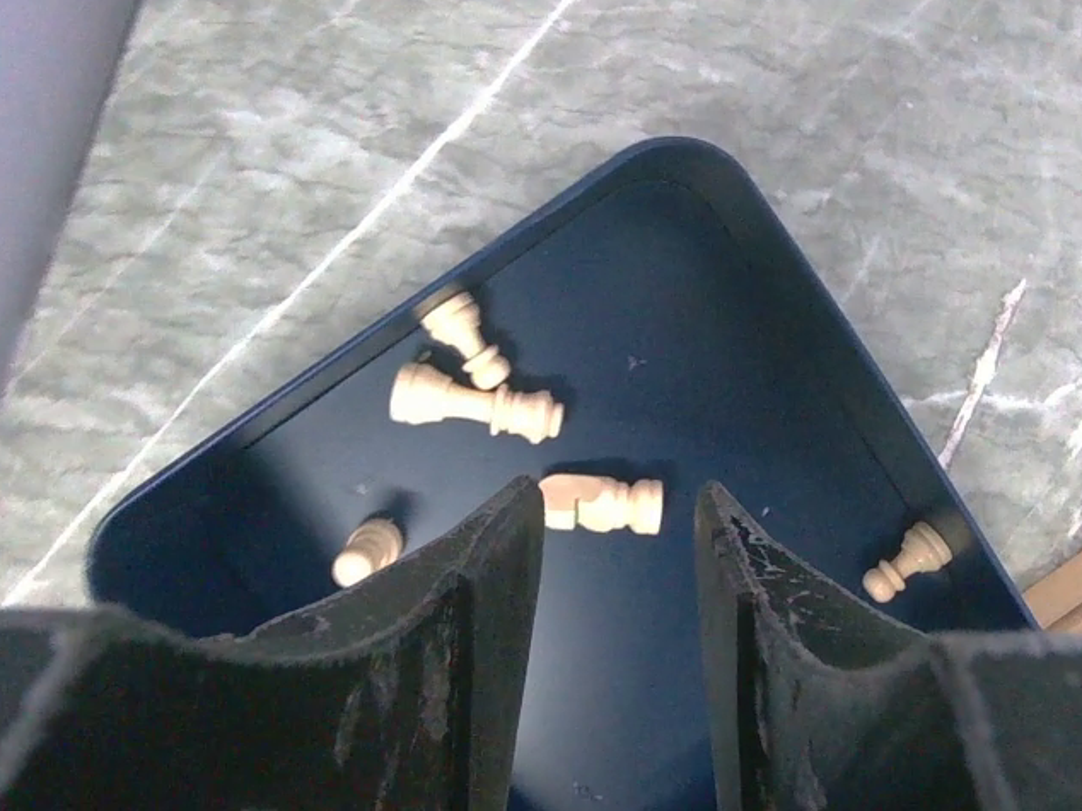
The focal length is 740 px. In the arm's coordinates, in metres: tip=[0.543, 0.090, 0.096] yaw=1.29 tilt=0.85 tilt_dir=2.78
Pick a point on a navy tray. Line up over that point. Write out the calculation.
Navy tray: pixel (729, 385)
Spot straight below the gripper: (607, 450)
Gap right in the image ≈ 0.038 m
Gap up in the image ≈ 0.021 m
Image right, in the arm's axes = (cos(yaw), sin(yaw)) = (cos(1.29), sin(1.29)) = (0.277, 0.961)
Image up, in the arm's axes = (-sin(yaw), cos(yaw)) = (-0.961, 0.277)
Move = gap right * image right + gap up * image up = 0.038 * (0.277, 0.961) + 0.021 * (-0.961, 0.277) = (-0.010, 0.042) m
New position = tip + move = (0.543, 0.090) + (-0.010, 0.042) = (0.533, 0.132) m
Distance to move = sqrt((-0.010)^2 + 0.042^2) = 0.043 m
Lined up to begin with (within 0.02 m)? 0.043 >= 0.02, so no
